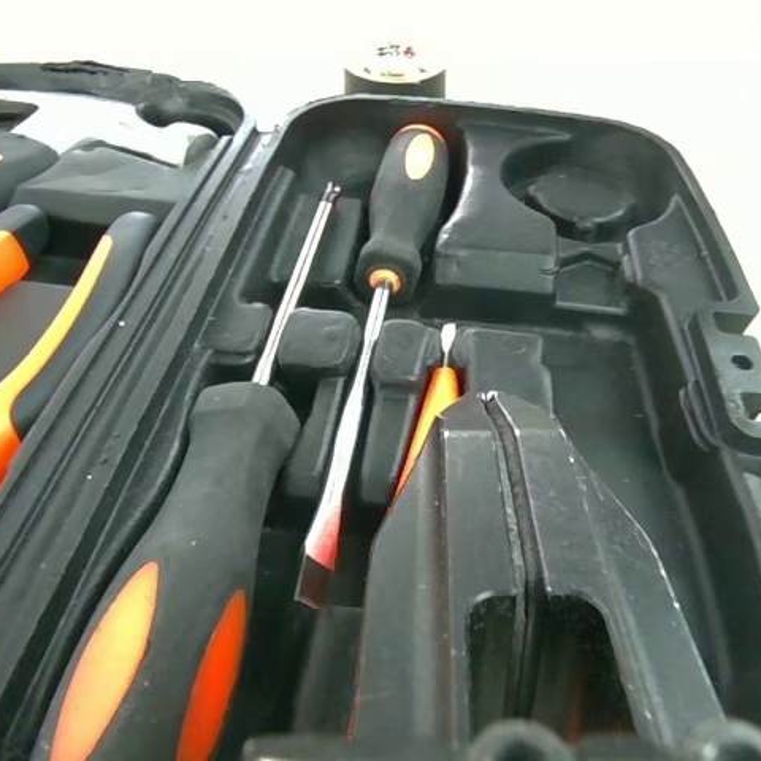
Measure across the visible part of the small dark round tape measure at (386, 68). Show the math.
True size ≈ 4.4 cm
Edge pixels: (346, 66), (444, 71)
Size in pixels = √((444 − 346)² + (71 − 66)²) = 98 px
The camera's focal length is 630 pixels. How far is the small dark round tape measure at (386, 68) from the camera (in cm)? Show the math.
Distance from the camera = focal length × true size / size in pixels = 630 × 4.4 / 98 = 28.3 cm
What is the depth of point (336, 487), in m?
0.12
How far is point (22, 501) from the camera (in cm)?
11.0
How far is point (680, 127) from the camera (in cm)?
28.1
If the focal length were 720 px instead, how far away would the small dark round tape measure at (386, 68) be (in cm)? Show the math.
Distance from the camera = focal length × true size / size in pixels = 720 × 4.4 / 98 = 32.3 cm
